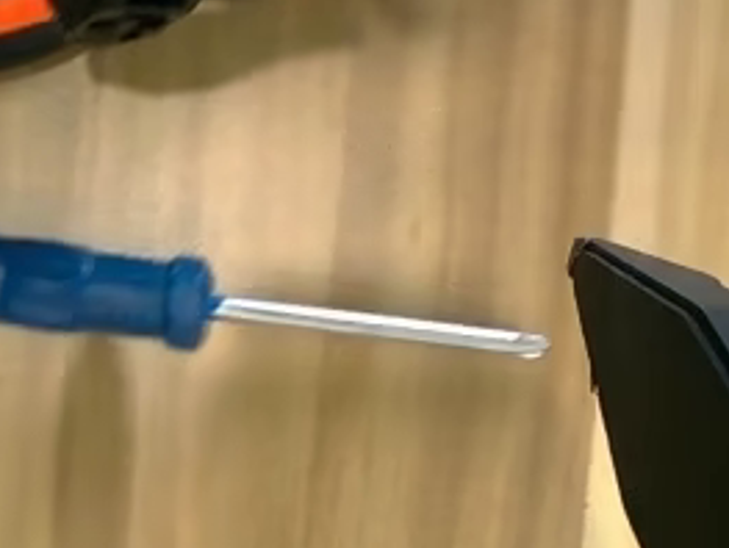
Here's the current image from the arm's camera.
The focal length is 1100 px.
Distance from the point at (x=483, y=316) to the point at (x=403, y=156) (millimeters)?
It comes to 38 millimeters.
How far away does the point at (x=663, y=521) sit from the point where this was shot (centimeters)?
11.2 centimeters from the camera.
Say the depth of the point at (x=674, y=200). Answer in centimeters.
About 23.5 centimeters.
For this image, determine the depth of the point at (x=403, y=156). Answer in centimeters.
Around 23.3 centimeters.
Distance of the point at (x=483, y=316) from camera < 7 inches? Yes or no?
no
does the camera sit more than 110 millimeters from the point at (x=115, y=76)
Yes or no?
yes
